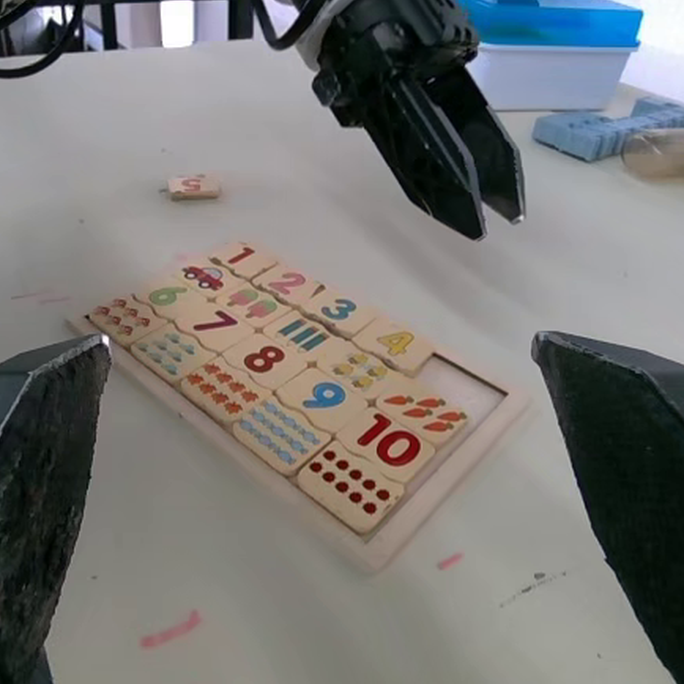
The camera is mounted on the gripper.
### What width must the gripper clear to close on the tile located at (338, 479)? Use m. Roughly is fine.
About 0.04 metres

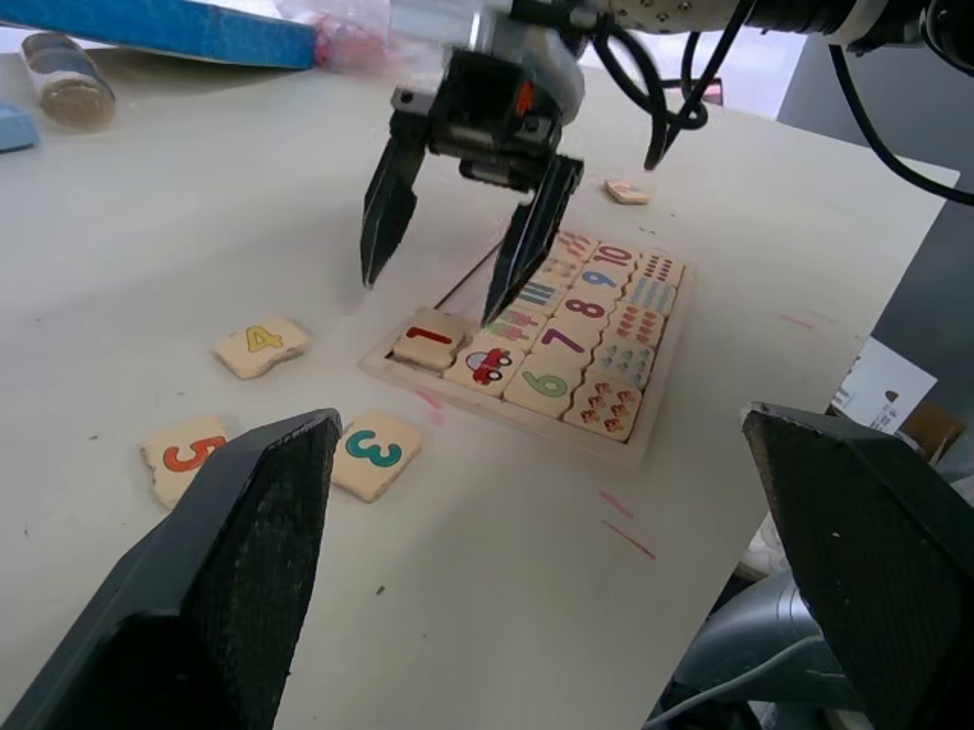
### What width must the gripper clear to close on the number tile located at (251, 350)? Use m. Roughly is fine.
About 0.04 metres

